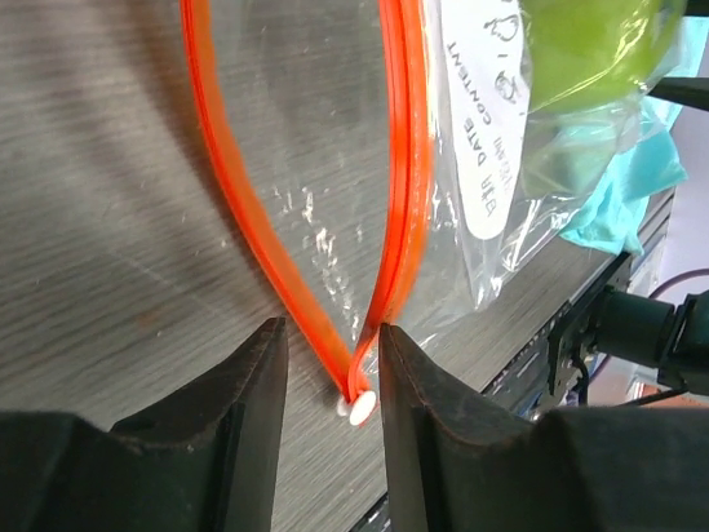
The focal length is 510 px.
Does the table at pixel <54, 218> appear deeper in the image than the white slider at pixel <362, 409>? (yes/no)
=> no
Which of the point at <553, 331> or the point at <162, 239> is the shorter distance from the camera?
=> The point at <162, 239>, by the look of it.
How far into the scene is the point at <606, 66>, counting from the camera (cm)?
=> 21.5 centimeters, roughly.
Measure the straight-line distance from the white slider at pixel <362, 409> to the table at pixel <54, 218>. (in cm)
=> About 14.5 centimeters.
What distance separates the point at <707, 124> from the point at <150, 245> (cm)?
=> I get 72.8 centimeters.
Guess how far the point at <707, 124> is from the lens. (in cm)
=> I'd estimate 64.2 centimeters.
